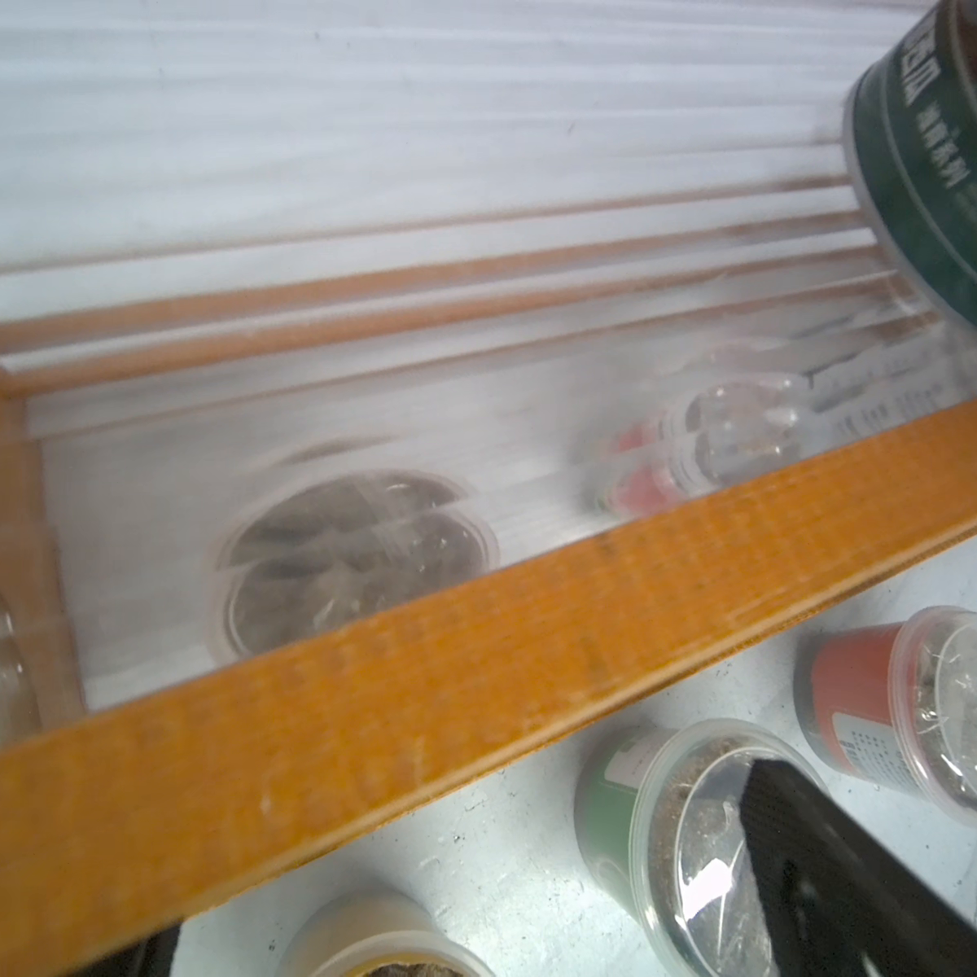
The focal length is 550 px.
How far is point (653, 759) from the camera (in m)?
0.20
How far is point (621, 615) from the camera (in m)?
0.09
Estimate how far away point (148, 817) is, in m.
0.07
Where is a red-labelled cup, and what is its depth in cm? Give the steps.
Position in the image: (924, 697)
Edge pixels: (902, 789), (974, 612)
Size in the image = √((974 - 902)² + (789 - 612)²) = 191 px
Actual size ≈ 7.6 cm
Distance = focal length · actual size / size in the image = 550 · 7.6 / 191 = 21.9 cm
